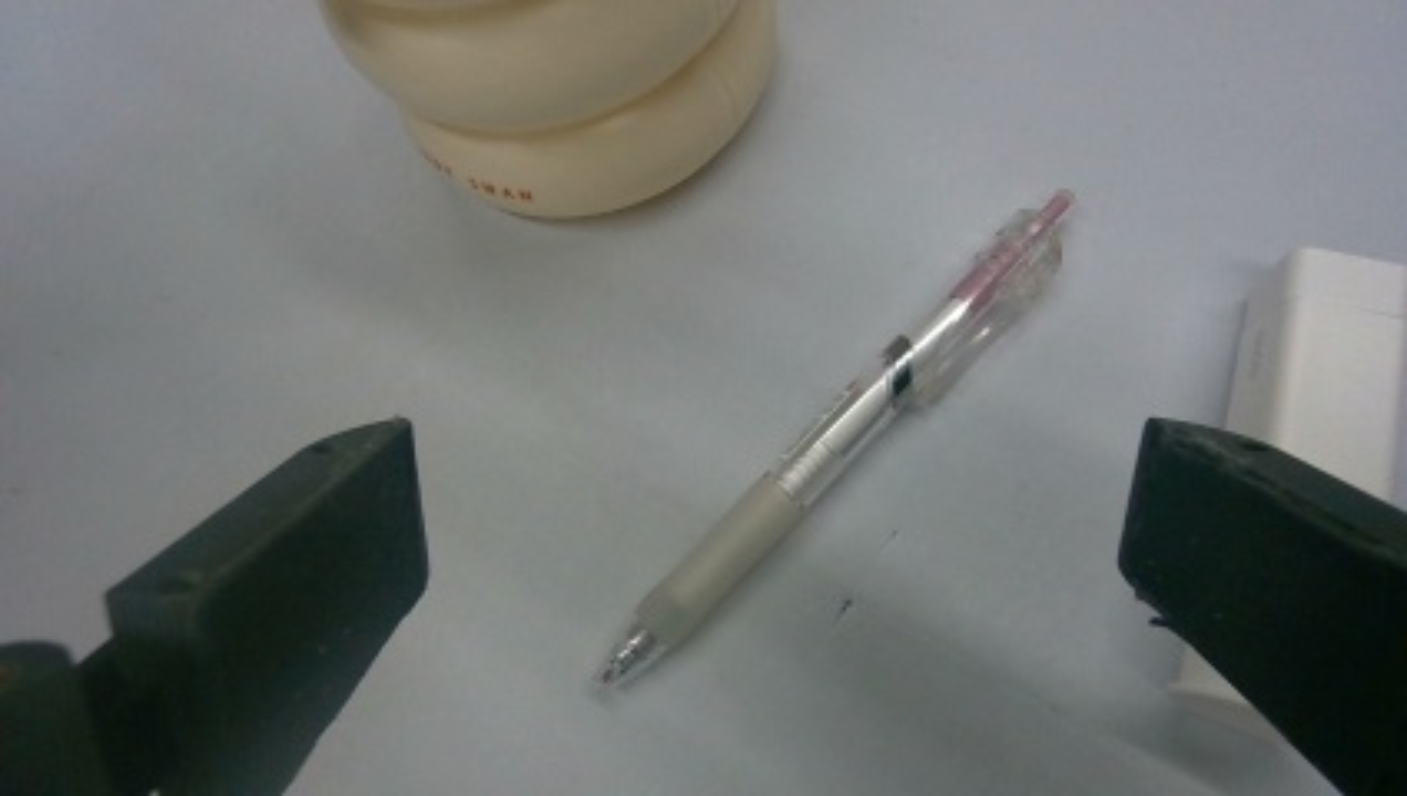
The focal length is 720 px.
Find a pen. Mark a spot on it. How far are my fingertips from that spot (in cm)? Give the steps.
Where the fingertips would meet: pixel (758, 452), depth ≈ 11.2 cm
Pen: pixel (847, 436), depth ≈ 15.4 cm
Forward = object depth - fingertip depth = 15.4 - 11.2 = 4.2 cm
Right of the fingertips ≈ 2.3 cm
Down from the fingertips ≈ 0.0 cm
Straight-line distance = √(forward² + right² + down²) = √(4.2² + 2.3² + 0.0²) = 4.8 cm
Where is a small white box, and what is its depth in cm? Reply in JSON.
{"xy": [1312, 349], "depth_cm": 12.8}
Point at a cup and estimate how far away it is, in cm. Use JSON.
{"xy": [569, 101], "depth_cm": 14.7}
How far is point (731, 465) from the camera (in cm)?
16.1
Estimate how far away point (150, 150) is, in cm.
23.5
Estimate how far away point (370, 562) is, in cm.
7.8
